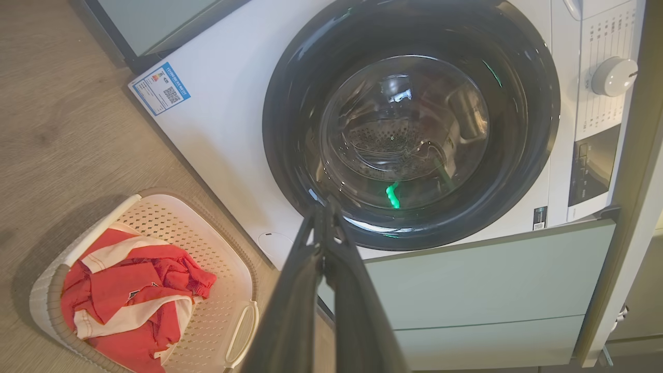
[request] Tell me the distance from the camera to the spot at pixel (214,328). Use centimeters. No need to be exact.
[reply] 46 cm
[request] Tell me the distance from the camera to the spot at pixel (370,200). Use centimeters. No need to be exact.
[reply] 54 cm
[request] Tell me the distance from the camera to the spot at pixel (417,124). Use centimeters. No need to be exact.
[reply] 45 cm
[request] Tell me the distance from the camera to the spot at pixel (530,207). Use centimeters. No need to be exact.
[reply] 51 cm
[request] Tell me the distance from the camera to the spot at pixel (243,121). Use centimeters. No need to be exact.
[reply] 48 cm
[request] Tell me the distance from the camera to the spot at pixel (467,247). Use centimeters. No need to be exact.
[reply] 61 cm
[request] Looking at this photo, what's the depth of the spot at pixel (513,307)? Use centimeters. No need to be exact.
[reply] 74 cm
